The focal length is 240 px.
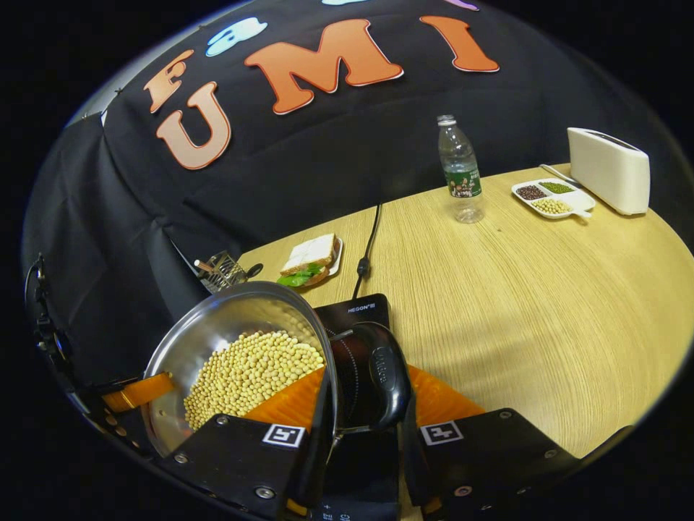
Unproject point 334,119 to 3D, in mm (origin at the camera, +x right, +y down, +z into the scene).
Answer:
(-40, -429, 517)

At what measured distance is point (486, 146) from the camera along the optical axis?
50.8 centimetres

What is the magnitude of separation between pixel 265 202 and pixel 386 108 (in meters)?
0.489

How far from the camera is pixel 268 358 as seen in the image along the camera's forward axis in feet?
0.646

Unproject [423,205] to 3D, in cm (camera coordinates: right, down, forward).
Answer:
(18.5, -15.3, 53.2)

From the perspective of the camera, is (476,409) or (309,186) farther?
(309,186)

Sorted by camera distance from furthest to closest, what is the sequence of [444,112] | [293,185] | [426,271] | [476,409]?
1. [293,185]
2. [444,112]
3. [426,271]
4. [476,409]

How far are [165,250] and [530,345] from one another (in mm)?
1012

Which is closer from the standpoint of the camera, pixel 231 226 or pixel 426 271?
pixel 426 271

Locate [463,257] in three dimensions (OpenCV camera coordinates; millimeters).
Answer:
(186, -7, 340)

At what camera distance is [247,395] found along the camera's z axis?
16.7 cm

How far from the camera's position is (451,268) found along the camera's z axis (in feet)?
1.098

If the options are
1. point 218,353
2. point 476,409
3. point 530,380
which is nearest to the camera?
point 476,409

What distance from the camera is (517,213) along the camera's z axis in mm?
353

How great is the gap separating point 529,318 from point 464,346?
91mm

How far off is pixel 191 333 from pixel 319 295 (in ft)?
0.781

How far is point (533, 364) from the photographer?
0.521 feet

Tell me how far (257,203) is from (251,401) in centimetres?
67.7

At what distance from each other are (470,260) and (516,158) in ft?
1.681

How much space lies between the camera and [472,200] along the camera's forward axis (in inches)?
14.32

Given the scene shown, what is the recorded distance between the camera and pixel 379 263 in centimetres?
42.1

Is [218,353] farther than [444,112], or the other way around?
[444,112]

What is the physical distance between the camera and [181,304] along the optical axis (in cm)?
68.1
